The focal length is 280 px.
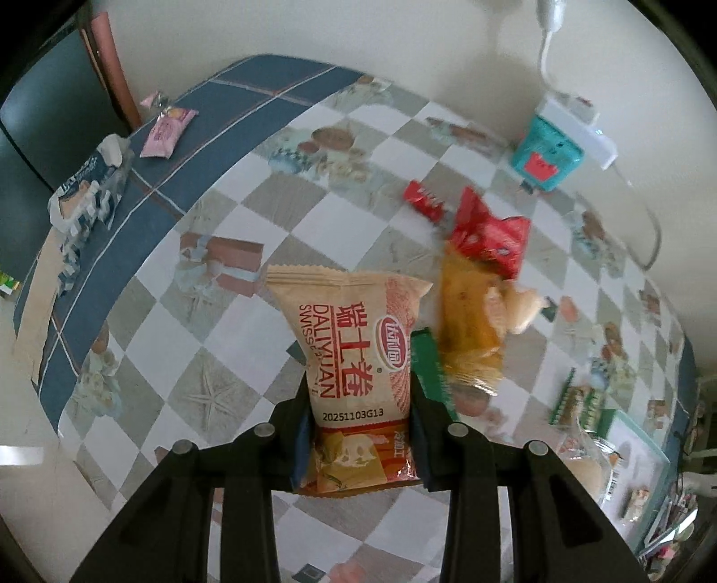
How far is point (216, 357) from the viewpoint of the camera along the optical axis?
19.5cm

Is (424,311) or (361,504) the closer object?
(361,504)

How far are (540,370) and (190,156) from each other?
45.0cm

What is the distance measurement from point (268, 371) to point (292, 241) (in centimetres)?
11.1

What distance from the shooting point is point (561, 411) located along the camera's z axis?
194mm

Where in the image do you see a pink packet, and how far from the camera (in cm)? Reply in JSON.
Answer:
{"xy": [168, 130], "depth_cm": 23.4}

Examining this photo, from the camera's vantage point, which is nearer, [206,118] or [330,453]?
[330,453]

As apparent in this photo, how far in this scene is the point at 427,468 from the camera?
6.7cm

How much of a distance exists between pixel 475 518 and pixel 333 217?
239mm

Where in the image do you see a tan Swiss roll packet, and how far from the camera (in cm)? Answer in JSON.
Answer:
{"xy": [354, 341], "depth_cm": 8.7}

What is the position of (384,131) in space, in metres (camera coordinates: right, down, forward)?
(0.033, -0.216, 0.285)

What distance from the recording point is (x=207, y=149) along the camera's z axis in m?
0.258

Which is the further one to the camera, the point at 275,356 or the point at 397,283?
the point at 275,356

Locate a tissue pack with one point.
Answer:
[90,189]

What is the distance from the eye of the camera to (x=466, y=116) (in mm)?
316

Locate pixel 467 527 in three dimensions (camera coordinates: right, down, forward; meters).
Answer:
(0.023, 0.046, 0.041)

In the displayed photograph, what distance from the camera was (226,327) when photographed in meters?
0.202

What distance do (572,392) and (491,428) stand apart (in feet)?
0.315

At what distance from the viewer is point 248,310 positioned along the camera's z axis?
0.208m

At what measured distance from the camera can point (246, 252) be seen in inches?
8.75
